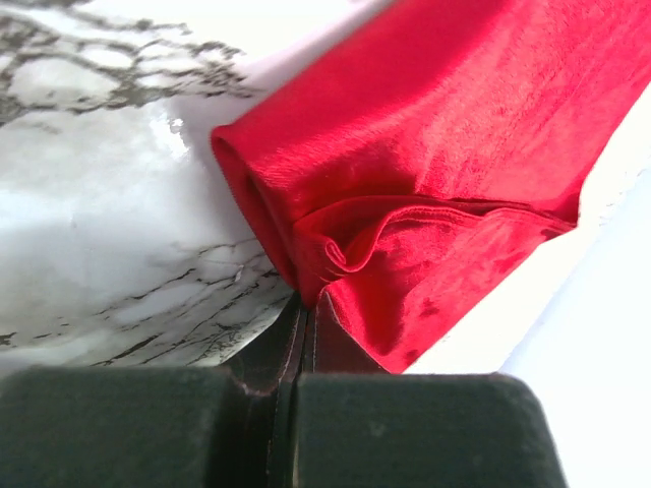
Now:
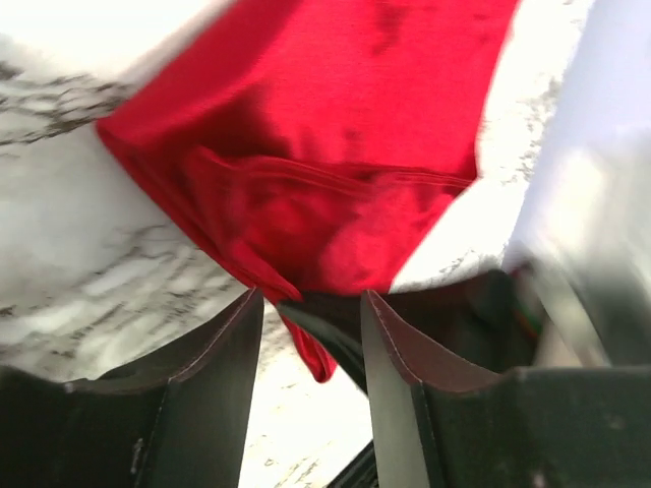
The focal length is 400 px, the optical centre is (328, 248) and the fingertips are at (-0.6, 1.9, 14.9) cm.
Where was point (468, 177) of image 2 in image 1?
[565, 222]
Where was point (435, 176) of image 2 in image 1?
[537, 217]
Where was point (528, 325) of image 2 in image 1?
out of view
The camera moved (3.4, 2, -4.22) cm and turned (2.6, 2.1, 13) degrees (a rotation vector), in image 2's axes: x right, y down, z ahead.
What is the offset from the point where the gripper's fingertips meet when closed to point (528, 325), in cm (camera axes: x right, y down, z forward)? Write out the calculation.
In image 1: out of view, so can't triangulate
Estimated depth ≈ 13.3 cm
Right of the camera = (x - centre x) × depth / focal length = (528 - 328) × 13.3 / 400 = 6.7 cm
Down from the camera = (y - centre y) × depth / focal length = (325 - 248) × 13.3 / 400 = 2.6 cm
From the fingertips = (right, down, depth) - fingertips = (6.7, 2.6, 13.3) - (-0.6, 1.9, 14.9) = (7.3, 0.7, -1.6) cm
Would closing now pinch that exact spot? no
